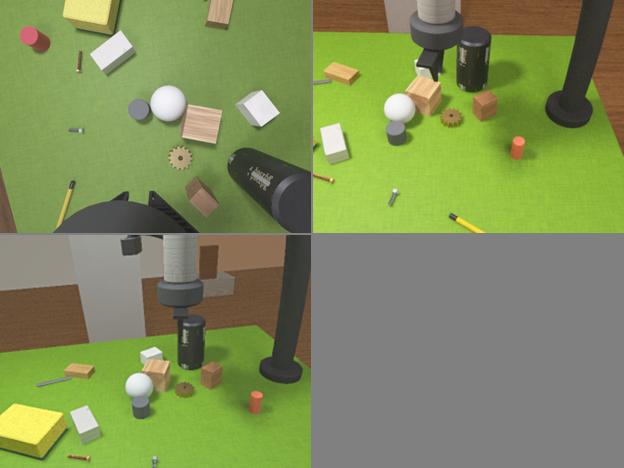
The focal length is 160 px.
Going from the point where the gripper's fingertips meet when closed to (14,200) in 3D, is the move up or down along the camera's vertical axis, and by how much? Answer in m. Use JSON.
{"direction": "down", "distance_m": 0.092}

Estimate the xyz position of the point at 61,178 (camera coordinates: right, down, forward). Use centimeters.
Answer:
(-17.6, 11.5, 29.7)

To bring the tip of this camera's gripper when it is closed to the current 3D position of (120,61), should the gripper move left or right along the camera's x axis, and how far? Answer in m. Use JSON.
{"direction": "left", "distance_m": 0.047}

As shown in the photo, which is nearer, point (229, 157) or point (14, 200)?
point (229, 157)

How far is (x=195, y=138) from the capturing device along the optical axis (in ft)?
0.769

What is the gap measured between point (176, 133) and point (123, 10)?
9.34 inches

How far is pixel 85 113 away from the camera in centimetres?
29.2

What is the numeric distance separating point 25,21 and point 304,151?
21.59 inches

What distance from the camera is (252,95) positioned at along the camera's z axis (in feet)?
0.836

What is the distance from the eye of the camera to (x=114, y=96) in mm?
288

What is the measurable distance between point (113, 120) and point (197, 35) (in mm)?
212

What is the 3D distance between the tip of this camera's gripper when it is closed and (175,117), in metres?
0.130

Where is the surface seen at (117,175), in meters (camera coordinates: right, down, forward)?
(-0.070, 0.107, 0.292)

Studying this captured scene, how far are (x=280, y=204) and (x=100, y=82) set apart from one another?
30.0 centimetres

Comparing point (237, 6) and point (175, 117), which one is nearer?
point (175, 117)

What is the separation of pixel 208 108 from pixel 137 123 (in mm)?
125

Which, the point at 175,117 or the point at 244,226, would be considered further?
the point at 244,226

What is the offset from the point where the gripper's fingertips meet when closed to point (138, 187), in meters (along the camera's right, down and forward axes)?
(-0.016, 0.061, 0.152)

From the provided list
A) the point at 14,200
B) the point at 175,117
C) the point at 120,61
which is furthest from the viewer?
the point at 14,200

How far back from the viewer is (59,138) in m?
0.295

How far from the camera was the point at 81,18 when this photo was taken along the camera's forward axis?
24.6 centimetres

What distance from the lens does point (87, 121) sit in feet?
0.957

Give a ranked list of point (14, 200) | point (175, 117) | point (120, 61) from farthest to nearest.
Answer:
1. point (14, 200)
2. point (120, 61)
3. point (175, 117)

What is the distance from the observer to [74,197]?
297 millimetres

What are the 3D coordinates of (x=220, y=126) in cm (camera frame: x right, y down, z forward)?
(11.5, 1.8, 28.1)

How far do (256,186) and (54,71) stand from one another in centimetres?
36.2

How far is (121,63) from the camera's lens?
28.6 cm
